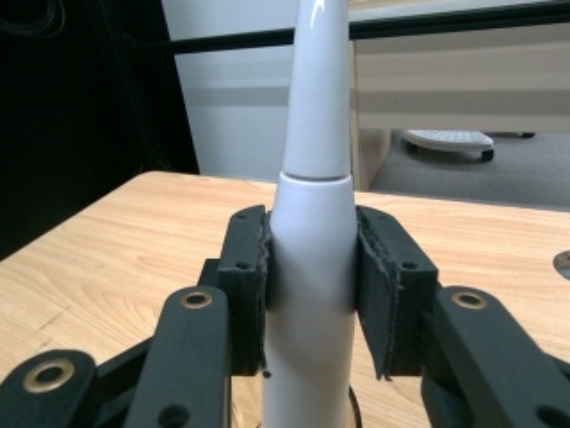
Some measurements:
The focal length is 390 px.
1. Which one's further back, the spot at pixel (522, 227) or the spot at pixel (47, 74)?
spot at pixel (47, 74)
2. Which one's further back, the spot at pixel (456, 104) or the spot at pixel (56, 282)?
spot at pixel (456, 104)
3. Which one's further back, the spot at pixel (285, 79) or the spot at pixel (319, 227)?
spot at pixel (285, 79)
4. How far away does the spot at pixel (569, 181) sit from the point where this was shot (mm)? Leave out the unit.
1463
5. If you stretched a string from the spot at pixel (456, 104) straight to the spot at pixel (569, 181), how long would it be (mm)? Leave out the unit.
611
